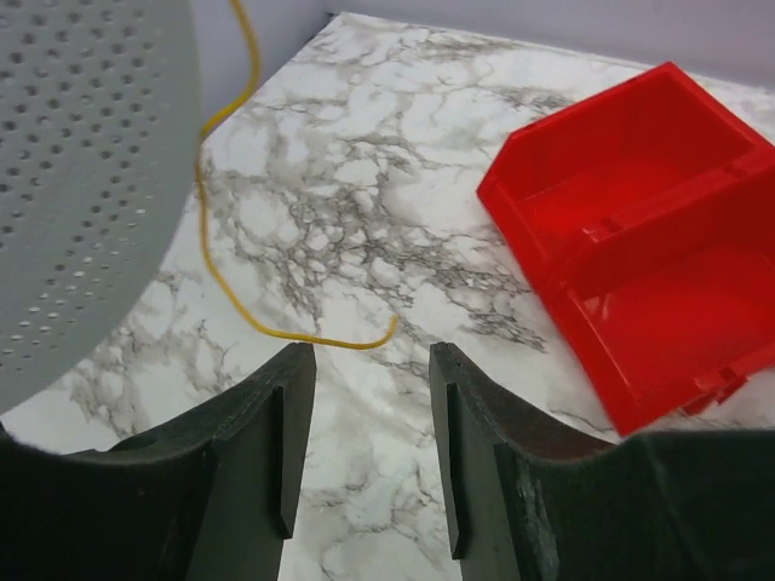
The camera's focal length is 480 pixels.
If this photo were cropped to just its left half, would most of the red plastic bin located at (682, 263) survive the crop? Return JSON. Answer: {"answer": "no"}
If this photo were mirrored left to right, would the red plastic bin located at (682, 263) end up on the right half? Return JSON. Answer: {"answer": "no"}
